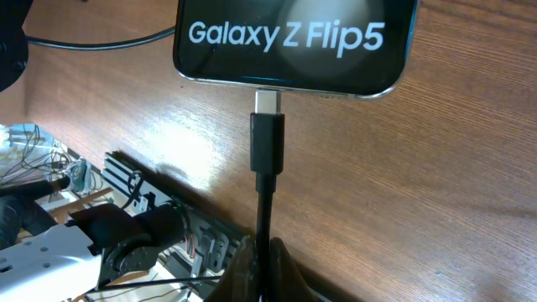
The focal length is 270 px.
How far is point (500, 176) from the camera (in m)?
0.25
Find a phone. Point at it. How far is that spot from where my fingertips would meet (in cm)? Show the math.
Where the fingertips would meet: pixel (265, 250), depth ≈ 9.5 cm
Phone: pixel (314, 45), depth ≈ 7.3 cm
Forward = object depth - fingertip depth = 7.3 - 9.5 = -2.2 cm
Right of the fingertips ≈ 1.3 cm
Down from the fingertips ≈ -6.3 cm
Straight-line distance = √(forward² + right² + down²) = √((-2.2)² + 1.3² + (-6.3)²) = 6.8 cm
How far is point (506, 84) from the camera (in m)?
0.24
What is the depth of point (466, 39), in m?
0.25
